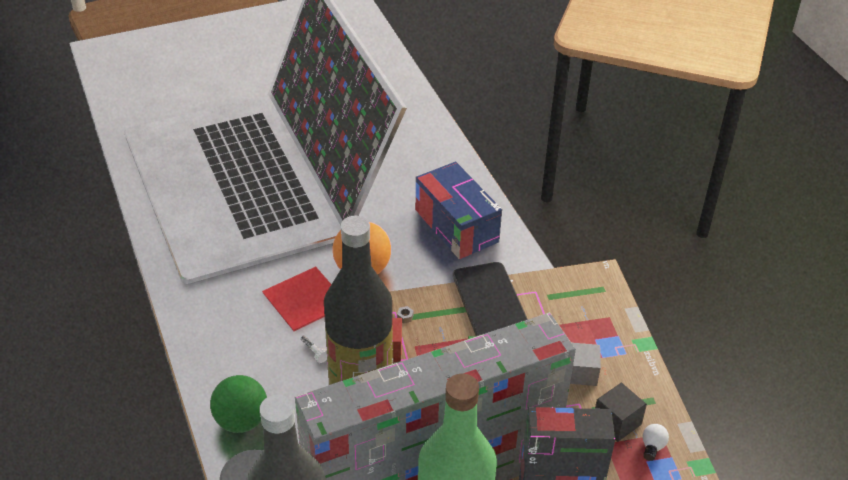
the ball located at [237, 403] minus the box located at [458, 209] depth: -0.8 ft
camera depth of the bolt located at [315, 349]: 4.7 ft
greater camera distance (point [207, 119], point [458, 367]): Point [207, 119]
